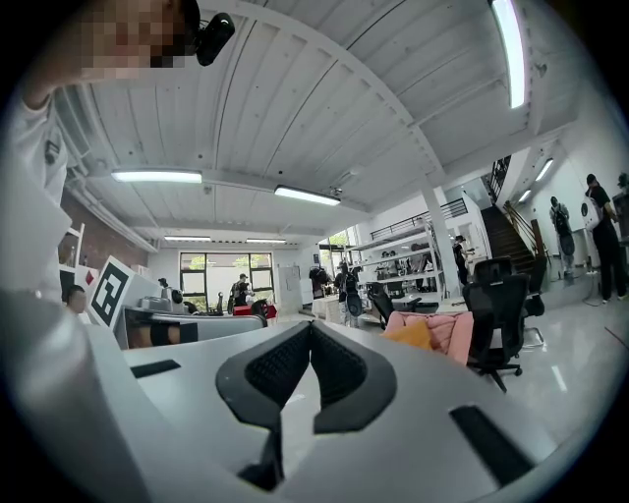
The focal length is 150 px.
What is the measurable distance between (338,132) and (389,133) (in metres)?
0.692

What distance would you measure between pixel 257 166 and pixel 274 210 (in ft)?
4.740

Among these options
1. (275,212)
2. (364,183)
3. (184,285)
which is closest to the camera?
(364,183)

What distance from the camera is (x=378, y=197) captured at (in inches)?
130.18

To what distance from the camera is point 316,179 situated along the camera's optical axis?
95.16 inches

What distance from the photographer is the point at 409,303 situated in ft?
5.999

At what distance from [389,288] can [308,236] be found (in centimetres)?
312.5

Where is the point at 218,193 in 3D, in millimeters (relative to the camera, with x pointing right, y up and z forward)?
(-1700, 1010, 2279)

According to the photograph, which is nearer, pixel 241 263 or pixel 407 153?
pixel 407 153

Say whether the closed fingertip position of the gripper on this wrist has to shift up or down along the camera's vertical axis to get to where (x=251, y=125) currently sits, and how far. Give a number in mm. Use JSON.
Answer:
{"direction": "up", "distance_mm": 1407}

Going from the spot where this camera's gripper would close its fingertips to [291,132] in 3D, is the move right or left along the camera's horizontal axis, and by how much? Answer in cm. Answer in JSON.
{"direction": "left", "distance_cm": 26.0}

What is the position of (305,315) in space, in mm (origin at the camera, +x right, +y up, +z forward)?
(-325, -2354, 5005)

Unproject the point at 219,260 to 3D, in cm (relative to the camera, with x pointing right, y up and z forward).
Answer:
(-357.1, -42.0, 504.1)

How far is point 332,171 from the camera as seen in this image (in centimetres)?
226.0

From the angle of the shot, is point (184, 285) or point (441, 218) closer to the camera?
point (441, 218)

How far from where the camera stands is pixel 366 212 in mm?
3529

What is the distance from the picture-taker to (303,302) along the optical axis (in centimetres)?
582.6

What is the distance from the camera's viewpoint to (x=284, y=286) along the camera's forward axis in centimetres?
559.4

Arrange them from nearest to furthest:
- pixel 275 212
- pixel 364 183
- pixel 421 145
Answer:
pixel 421 145, pixel 364 183, pixel 275 212

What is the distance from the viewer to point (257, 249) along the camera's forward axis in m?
5.642

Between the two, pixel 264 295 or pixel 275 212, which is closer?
pixel 275 212

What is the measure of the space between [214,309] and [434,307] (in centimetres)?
645.2

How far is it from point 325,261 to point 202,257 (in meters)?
4.819

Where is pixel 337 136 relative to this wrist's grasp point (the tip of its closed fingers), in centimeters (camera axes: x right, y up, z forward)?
(29.7, 147.3, 146.8)

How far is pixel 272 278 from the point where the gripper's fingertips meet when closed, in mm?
5933

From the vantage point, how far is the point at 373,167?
7.256 ft

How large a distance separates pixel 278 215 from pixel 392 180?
2.712m
